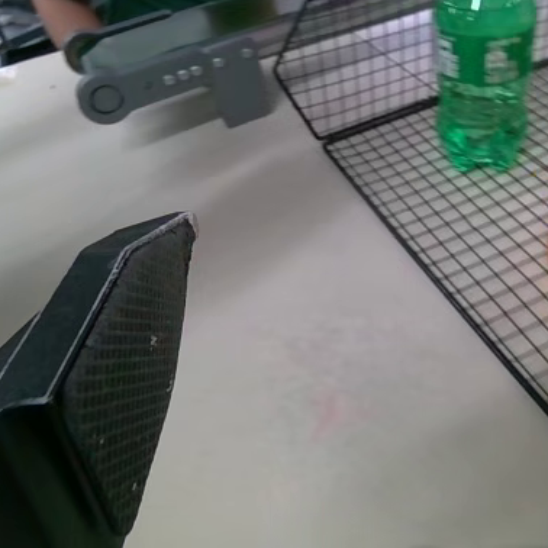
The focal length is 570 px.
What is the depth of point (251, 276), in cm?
33.9
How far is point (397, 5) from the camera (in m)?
0.50
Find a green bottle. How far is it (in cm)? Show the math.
Location: (484, 12)
Edge pixels: (437, 39), (532, 39)
Size in the image = 532 − 437 = 95 px
True size ≈ 5.6 cm
Distance from the camera = focal length × true size / size in the image = 570 × 5.6 / 95 = 33.6 cm
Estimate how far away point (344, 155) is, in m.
0.43
